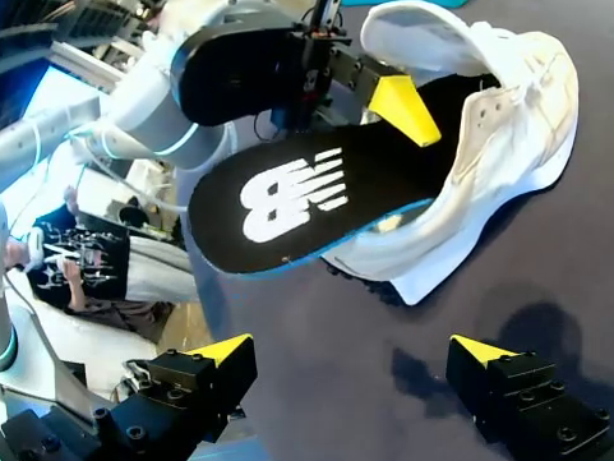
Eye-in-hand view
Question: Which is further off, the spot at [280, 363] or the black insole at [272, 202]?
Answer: the spot at [280, 363]

